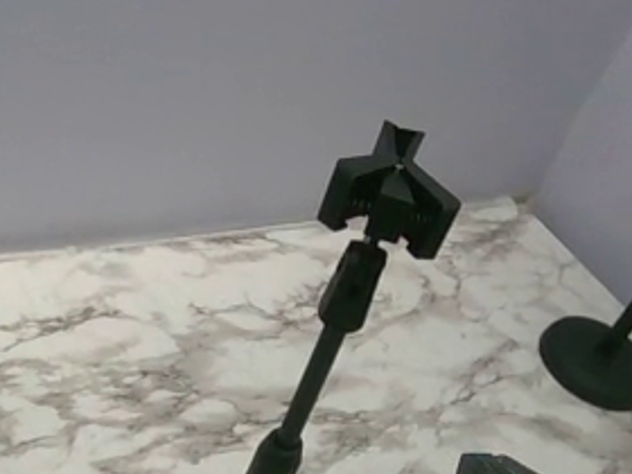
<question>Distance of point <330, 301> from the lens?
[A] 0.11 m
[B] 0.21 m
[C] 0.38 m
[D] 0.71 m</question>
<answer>[C]</answer>
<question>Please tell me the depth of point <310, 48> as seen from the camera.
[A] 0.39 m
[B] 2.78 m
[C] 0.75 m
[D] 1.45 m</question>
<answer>[C]</answer>
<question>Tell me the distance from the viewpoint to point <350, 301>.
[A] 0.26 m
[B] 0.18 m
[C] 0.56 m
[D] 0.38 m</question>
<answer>[D]</answer>
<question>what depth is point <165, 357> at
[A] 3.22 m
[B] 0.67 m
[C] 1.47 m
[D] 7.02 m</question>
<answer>[B]</answer>
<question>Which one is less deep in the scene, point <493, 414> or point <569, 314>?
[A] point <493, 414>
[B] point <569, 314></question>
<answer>[A]</answer>
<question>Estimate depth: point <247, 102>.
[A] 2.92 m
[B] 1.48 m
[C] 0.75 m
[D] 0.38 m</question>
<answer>[C]</answer>
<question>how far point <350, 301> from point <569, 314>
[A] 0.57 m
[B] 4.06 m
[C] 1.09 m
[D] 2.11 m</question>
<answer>[A]</answer>
